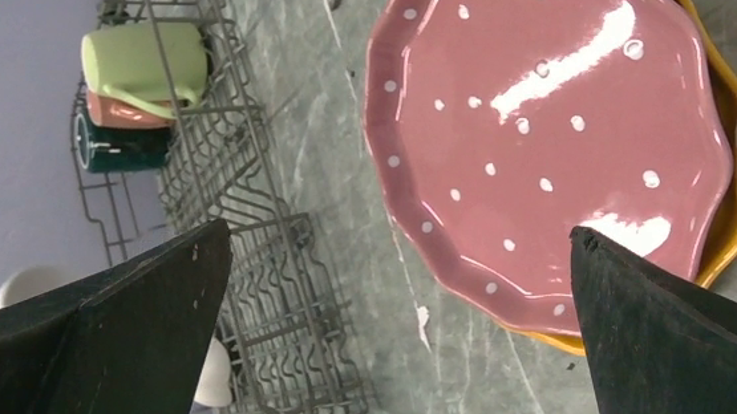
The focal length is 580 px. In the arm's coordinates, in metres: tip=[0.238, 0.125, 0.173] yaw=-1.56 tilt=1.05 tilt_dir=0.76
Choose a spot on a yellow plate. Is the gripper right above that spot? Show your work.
Yellow plate: pixel (729, 231)
Spot straight below the gripper: (659, 171)
Error right in the image ≈ 0.028 m
Error up in the image ≈ -0.019 m
Image right, in the arm's axes = (cos(yaw), sin(yaw)) = (cos(-1.56), sin(-1.56)) = (0.011, -1.000)
Image up, in the arm's axes = (-sin(yaw), cos(yaw)) = (1.000, 0.011)
Move = error right × image right + error up × image up = 0.028 × (0.011, -1.000) + (-0.019) × (1.000, 0.011) = (-0.019, -0.028) m
Goal = tip + move = (0.238, 0.125) + (-0.019, -0.028) = (0.219, 0.097) m
Distance to move = √((-0.019)² + (-0.028)²) = 0.034 m
Lined up (within 0.02 m)? 0.034 ≥ 0.02, so no
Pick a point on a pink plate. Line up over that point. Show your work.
Pink plate: pixel (542, 122)
Spot straight below the gripper: (659, 171)
Error right in the image ≈ -0.054 m
Error up in the image ≈ 0.016 m
Image right, in the arm's axes = (cos(yaw), sin(yaw)) = (cos(-1.56), sin(-1.56)) = (0.011, -1.000)
Image up, in the arm's axes = (-sin(yaw), cos(yaw)) = (1.000, 0.011)
Move = error right × image right + error up × image up = -0.054 × (0.011, -1.000) + 0.016 × (1.000, 0.011) = (0.015, 0.054) m
Goal = tip + move = (0.238, 0.125) + (0.015, 0.054) = (0.253, 0.179) m
Distance to move = √(0.015² + 0.054²) = 0.056 m
Already lined up (within 0.02 m)? 0.056 ≥ 0.02, so no
